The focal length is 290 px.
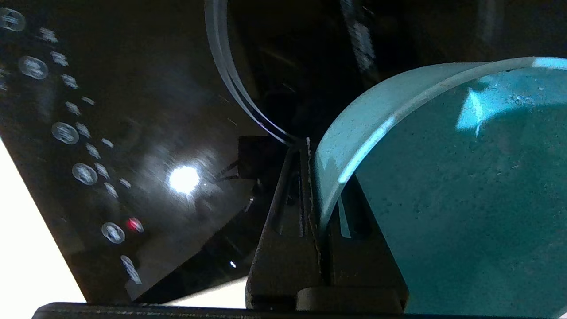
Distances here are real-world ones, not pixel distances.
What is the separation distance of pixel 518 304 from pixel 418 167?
76 mm

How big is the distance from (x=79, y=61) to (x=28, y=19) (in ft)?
0.118

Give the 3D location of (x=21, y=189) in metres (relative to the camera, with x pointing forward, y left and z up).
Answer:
(0.207, 0.191, -0.019)

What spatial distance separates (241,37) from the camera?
200 millimetres

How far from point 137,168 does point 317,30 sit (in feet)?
0.540

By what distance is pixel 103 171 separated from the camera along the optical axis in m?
0.210

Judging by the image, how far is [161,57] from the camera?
0.648 ft

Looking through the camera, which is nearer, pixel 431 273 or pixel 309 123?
pixel 431 273

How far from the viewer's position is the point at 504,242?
5.81 inches

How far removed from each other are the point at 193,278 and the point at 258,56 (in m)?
0.183

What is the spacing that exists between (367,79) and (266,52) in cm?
7.8

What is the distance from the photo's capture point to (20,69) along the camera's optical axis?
0.622ft

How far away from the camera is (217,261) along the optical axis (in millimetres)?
236

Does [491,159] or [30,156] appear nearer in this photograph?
[491,159]

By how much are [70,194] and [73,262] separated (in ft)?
0.182

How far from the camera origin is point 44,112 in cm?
19.7

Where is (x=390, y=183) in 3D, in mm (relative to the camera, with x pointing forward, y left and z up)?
(156, -57, -11)

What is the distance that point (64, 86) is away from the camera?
19.5 centimetres

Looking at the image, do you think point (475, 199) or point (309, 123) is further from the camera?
point (309, 123)

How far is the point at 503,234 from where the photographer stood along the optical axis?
149 mm

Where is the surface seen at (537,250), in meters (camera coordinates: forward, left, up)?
(0.138, -0.122, -0.042)
